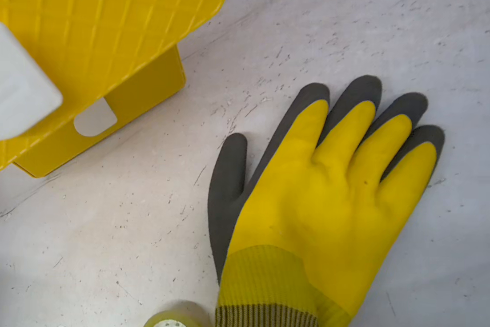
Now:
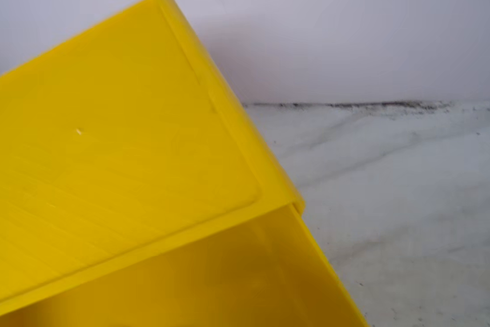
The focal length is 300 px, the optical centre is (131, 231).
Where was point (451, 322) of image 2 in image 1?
[365, 25]
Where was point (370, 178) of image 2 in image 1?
out of view
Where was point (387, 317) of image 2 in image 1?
[302, 43]
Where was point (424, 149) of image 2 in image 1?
out of view
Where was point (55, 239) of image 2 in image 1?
out of view
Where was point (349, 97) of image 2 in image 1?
out of view
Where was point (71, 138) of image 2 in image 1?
out of view
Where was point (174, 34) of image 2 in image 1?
out of view
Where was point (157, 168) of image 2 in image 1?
out of view
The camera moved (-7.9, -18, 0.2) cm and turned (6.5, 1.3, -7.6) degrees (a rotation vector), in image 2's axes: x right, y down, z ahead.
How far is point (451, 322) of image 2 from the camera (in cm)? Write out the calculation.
Same point in image 1: (365, 25)
Lens distortion: small, but non-square pixels can throw off triangulation
Estimated depth ≈ 26.7 cm
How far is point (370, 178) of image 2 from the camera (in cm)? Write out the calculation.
Same point in image 1: out of view, so can't triangulate
Estimated depth ≈ 34.4 cm
